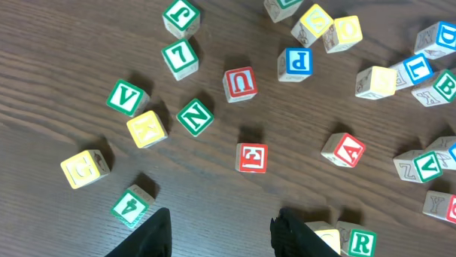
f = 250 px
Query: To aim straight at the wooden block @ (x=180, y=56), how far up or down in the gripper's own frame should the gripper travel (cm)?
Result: 3.4 cm up.
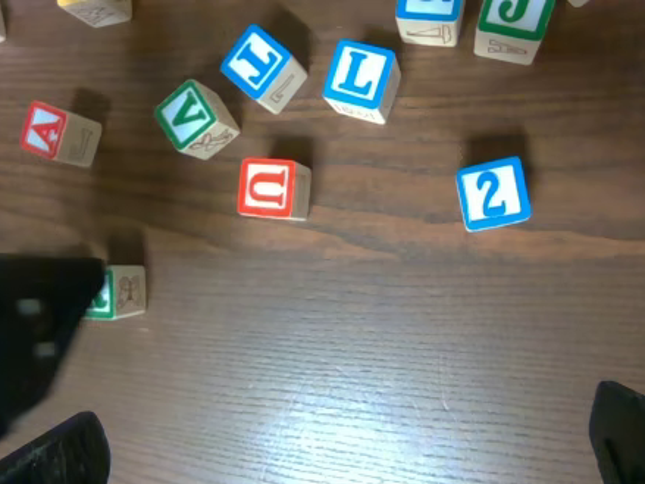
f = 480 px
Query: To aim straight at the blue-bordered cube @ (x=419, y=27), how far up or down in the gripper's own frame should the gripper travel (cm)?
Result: 8.0 cm up.
